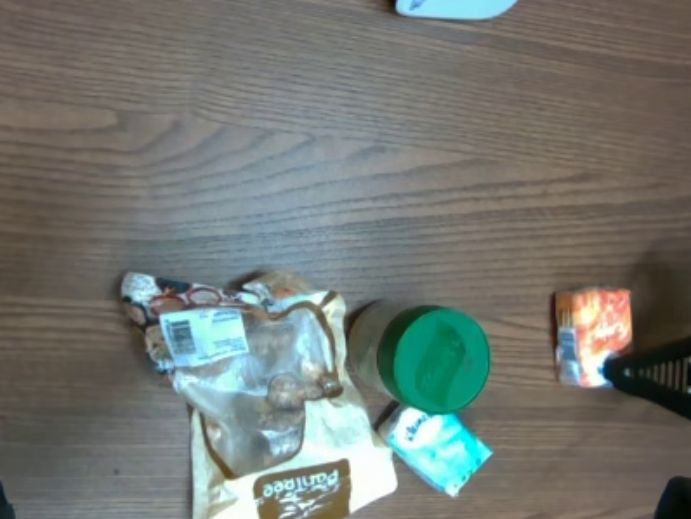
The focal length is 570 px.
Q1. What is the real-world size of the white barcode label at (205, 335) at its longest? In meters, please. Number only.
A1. 0.048

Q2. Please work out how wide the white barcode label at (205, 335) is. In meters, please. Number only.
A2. 0.034

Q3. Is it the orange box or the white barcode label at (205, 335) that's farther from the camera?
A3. orange box

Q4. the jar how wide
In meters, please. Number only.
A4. 0.060

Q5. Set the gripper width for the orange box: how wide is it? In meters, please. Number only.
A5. 0.056

